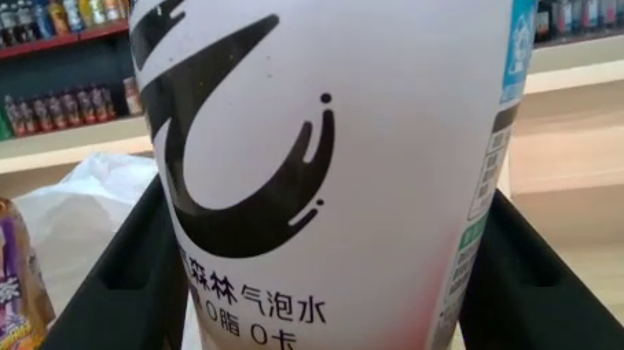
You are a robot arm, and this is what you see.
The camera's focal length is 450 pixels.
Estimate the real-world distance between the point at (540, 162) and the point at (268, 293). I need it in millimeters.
I get 550 mm.
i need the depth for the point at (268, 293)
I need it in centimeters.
I'd say 7.1 cm.
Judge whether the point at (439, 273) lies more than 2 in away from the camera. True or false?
True.
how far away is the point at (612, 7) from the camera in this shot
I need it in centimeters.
157.1 cm from the camera.
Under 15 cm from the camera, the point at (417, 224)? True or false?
True.
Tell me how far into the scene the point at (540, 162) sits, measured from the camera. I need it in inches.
Approximately 21.5 in.
